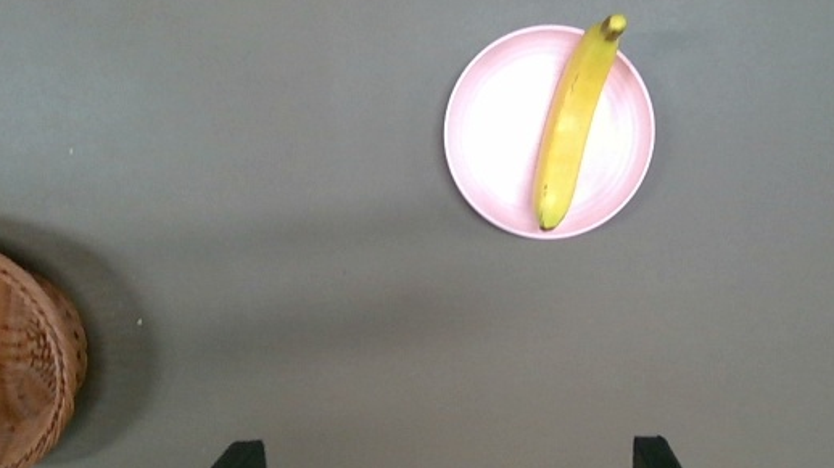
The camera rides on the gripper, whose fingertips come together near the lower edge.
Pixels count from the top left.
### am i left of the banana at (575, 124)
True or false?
True

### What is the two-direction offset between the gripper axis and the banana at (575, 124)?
Move the gripper 89 millimetres to the right and 101 millimetres up.

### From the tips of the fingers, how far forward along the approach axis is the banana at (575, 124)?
Around 406 millimetres to go.

